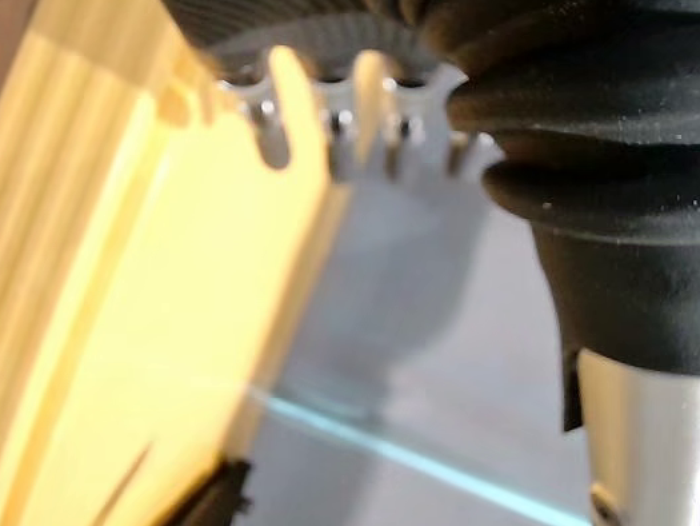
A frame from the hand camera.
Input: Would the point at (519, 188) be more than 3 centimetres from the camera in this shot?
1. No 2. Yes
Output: 2
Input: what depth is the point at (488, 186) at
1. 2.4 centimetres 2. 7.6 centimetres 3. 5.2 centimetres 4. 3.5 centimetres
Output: 2
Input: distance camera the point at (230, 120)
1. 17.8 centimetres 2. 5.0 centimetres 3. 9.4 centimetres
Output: 1
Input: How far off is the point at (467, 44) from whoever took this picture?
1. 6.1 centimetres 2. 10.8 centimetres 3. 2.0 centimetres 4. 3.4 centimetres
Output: 1
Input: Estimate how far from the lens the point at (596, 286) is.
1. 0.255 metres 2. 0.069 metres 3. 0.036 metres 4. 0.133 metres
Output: 2
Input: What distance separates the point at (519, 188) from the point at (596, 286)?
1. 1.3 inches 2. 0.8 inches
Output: 2
